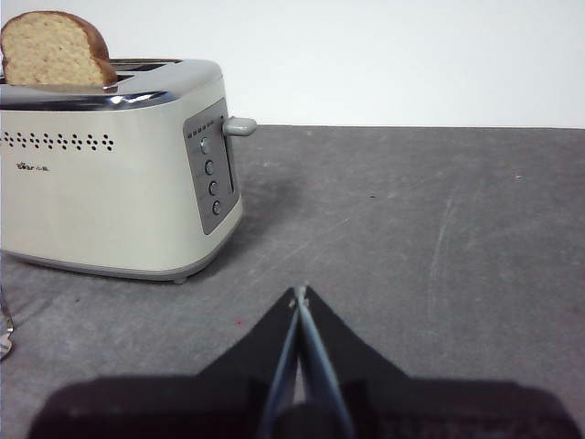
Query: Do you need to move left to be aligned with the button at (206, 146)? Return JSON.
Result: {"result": true}
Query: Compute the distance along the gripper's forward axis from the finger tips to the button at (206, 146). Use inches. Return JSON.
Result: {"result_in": 10}
